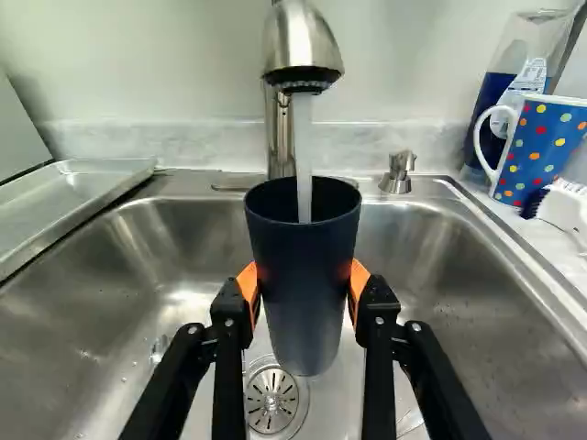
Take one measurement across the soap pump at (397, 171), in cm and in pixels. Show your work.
Physical size ≈ 6.4 cm
Edges: (394, 192), (400, 152)
Size in the image = √((400 - 394)² + (192 - 152)²) = 40 px
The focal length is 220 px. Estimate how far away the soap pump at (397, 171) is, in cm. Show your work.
Depth = focal length × physical size / size in the image = 220 × 6.4 / 40 = 35.2 cm
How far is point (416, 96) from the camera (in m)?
0.387
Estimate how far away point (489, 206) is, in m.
0.317
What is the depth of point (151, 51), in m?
0.370
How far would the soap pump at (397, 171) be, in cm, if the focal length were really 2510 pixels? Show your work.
Depth = focal length × physical size / size in the image = 2510 × 6.4 / 40 = 401.6 cm
